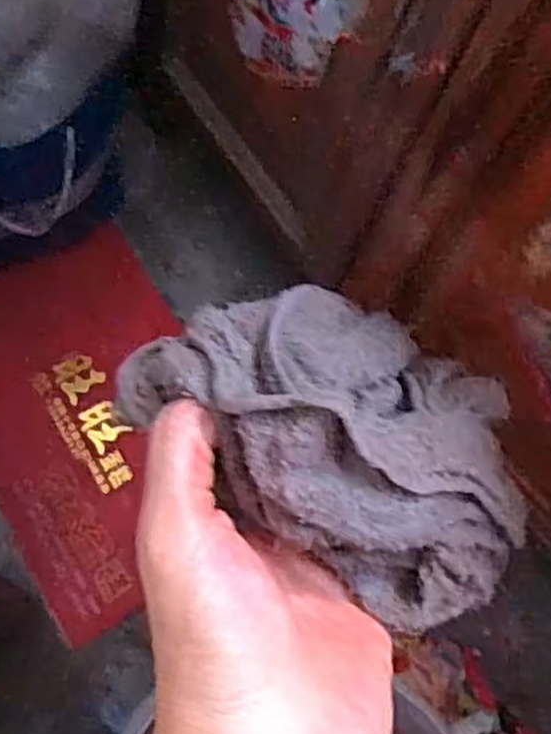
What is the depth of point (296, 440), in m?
0.23
